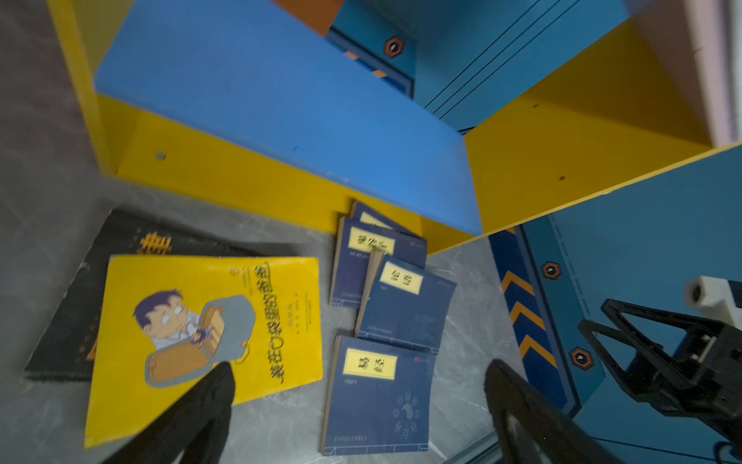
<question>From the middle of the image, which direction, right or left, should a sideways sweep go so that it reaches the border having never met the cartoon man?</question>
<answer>Right</answer>
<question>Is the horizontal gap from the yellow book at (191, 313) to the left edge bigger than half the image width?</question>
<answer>No</answer>
